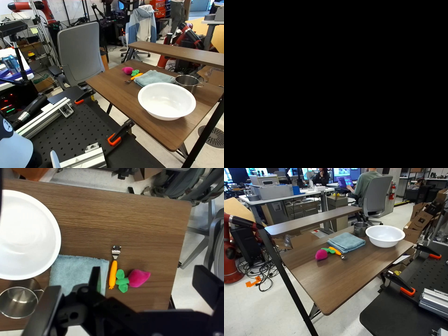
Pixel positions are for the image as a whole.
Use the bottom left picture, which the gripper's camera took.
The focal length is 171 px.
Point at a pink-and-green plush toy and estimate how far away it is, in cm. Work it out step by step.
Location: (138, 278)
Edge pixels: (115, 280), (145, 280)
Size in pixels = 145 - 115 = 30 px
True size ≈ 9.5 cm
Depth = focal length · true size / size in pixels = 171 · 9.5 / 30 = 54.1 cm
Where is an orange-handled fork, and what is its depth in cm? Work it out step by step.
Location: (113, 271)
Edge pixels: (110, 288), (116, 245)
Size in pixels = √((116 - 110)² + (288 - 245)²) = 43 px
True size ≈ 14.3 cm
Depth = focal length · true size / size in pixels = 171 · 14.3 / 43 = 56.9 cm
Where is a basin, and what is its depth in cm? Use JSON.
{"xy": [22, 231], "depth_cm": 43.9}
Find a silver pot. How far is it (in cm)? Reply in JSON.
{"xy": [18, 302], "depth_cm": 49.5}
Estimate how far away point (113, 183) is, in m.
1.111
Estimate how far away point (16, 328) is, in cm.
53.5
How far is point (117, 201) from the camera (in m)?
0.480
